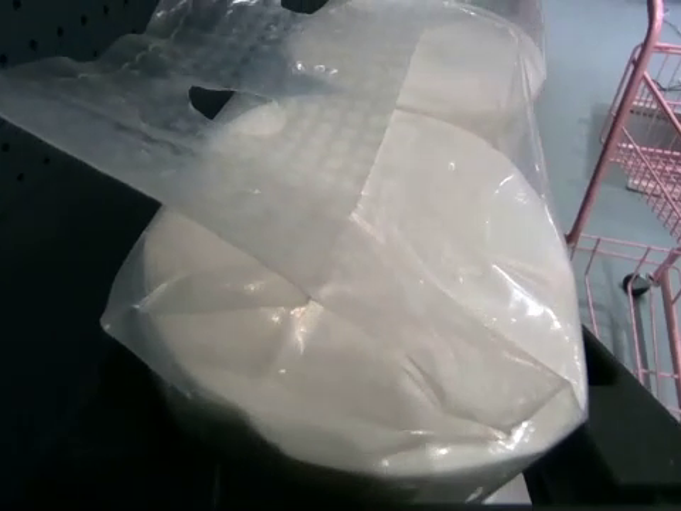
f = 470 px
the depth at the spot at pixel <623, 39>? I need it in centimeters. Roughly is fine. That's 295 cm.
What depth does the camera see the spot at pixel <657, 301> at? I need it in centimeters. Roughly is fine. Estimated at 153 cm.
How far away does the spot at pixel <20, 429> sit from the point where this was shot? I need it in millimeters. I'd estimate 219 mm.
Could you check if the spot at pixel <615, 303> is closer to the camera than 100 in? Yes
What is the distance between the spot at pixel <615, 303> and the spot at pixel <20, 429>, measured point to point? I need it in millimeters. roughly 1636 mm
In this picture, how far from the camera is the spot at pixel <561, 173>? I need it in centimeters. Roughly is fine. 197 cm or so.
